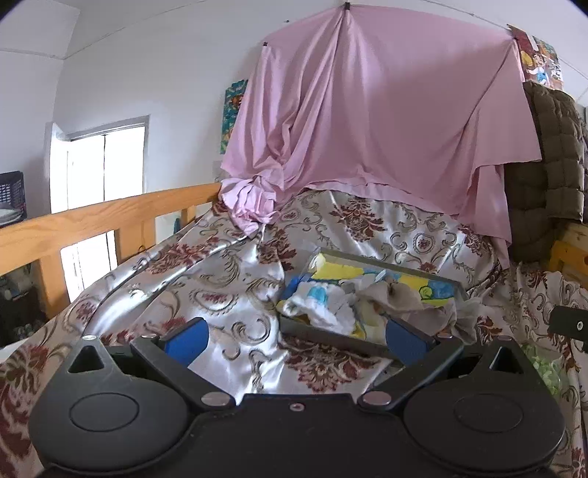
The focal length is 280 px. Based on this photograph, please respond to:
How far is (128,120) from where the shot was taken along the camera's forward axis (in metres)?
1.24

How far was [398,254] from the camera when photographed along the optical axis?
651 mm

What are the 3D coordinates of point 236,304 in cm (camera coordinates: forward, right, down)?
(38.3, -8.7, 7.2)

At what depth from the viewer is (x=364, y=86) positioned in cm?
94.0

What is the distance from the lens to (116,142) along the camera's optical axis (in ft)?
4.33

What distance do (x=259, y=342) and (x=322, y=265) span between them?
0.29 m

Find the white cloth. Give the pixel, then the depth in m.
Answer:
(320, 303), 0.403 m

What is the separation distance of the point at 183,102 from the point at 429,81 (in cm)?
117.6

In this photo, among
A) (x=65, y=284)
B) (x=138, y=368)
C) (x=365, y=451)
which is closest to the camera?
(x=365, y=451)

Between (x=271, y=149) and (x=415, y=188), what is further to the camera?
(x=271, y=149)

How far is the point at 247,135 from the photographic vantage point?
1.08 meters

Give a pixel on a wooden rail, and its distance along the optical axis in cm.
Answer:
[92,221], 36.1 cm

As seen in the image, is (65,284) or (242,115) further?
(242,115)

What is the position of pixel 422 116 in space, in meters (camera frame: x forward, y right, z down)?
(0.940, 0.515, -0.565)

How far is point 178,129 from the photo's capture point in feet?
3.97

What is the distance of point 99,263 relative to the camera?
1.61 m

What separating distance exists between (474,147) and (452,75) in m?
0.37

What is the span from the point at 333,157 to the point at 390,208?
374 mm

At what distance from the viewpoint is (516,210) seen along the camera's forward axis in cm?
67.1
